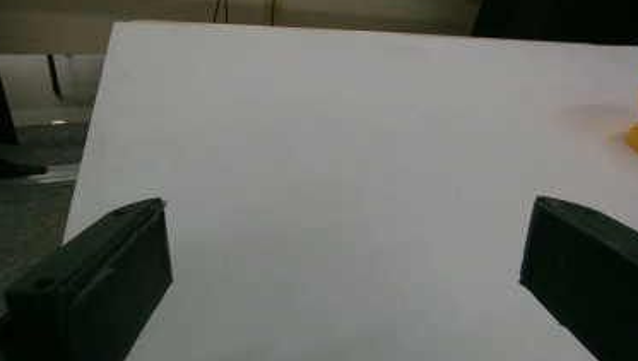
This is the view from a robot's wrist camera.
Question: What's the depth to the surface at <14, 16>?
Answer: 90.9 centimetres

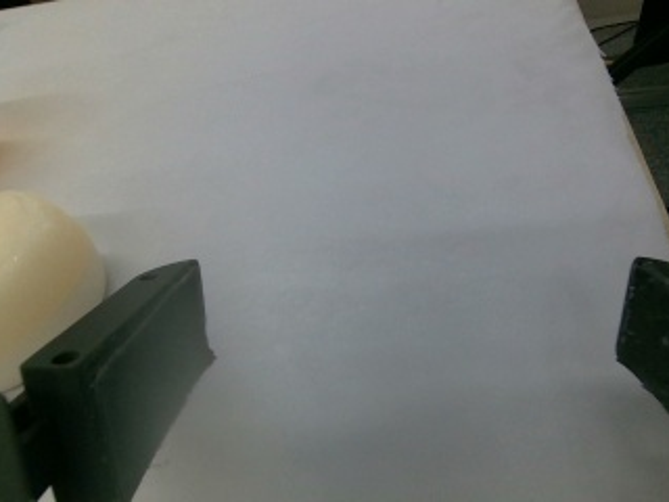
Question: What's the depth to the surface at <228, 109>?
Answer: 24.1 centimetres

